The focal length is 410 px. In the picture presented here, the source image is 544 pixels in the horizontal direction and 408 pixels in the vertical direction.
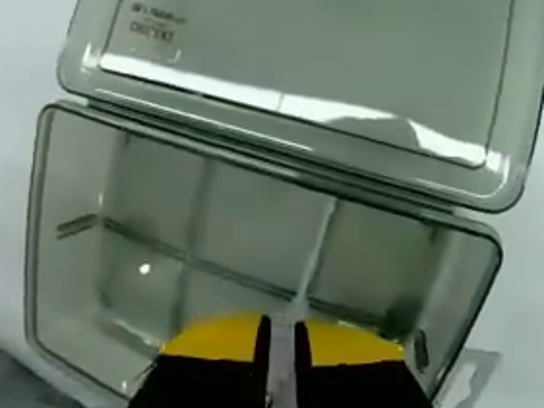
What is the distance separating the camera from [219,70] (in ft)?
0.428

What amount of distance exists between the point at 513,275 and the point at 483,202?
0.206 ft

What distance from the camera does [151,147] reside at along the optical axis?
0.172 m

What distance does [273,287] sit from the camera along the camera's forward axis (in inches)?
6.69

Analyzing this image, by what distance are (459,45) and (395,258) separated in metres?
0.083

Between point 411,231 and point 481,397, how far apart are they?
0.093 metres

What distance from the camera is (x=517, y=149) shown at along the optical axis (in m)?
0.104

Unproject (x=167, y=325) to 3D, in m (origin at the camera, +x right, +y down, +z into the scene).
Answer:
(-0.050, 0.060, 0.189)

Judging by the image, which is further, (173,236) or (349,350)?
(173,236)

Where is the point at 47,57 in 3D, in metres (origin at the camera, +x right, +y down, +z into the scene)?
(-0.117, -0.071, 0.179)

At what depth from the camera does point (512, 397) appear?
0.509 ft

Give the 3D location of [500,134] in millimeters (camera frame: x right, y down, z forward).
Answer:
(69, -19, 109)

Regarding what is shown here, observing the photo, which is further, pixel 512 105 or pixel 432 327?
pixel 432 327

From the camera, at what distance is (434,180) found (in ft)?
0.368

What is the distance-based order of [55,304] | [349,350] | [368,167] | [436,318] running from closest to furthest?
[349,350]
[368,167]
[436,318]
[55,304]

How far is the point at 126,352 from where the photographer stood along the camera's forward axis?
0.187m

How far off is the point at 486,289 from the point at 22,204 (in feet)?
0.735

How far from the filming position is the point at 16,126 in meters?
0.193

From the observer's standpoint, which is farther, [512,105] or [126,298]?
[126,298]

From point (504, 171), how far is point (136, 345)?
0.603 feet

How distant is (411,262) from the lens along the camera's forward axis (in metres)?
0.153

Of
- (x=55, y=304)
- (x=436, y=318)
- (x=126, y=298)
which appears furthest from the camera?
(x=126, y=298)

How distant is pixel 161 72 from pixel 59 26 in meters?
0.092
